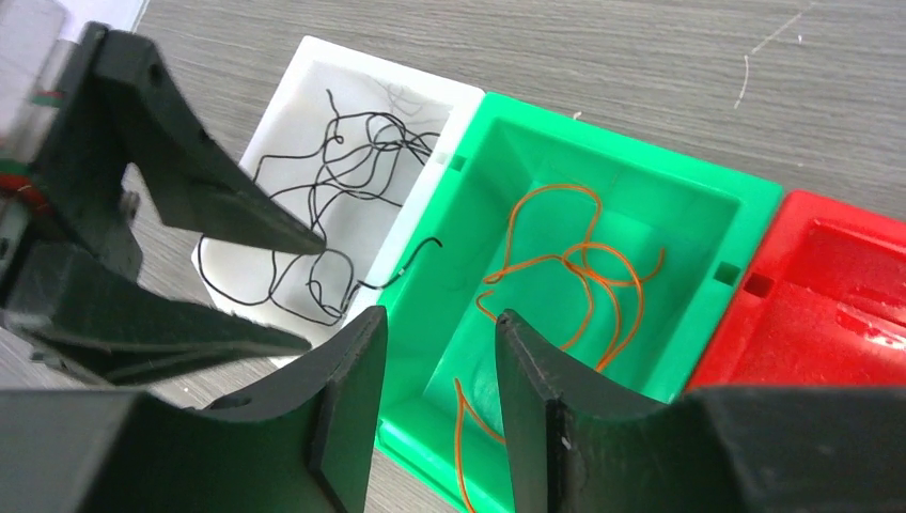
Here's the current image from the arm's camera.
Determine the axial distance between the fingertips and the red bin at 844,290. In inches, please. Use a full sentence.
In the pointing direction, the distance still to close between the jaws and the red bin at 844,290 is 1 inch.

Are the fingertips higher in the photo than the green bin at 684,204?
No.

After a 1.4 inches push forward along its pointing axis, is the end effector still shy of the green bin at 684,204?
Yes.

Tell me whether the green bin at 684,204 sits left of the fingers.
No.

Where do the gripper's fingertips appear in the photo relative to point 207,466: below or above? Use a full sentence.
In the photo, the gripper's fingertips are above point 207,466.

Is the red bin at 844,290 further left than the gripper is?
No.

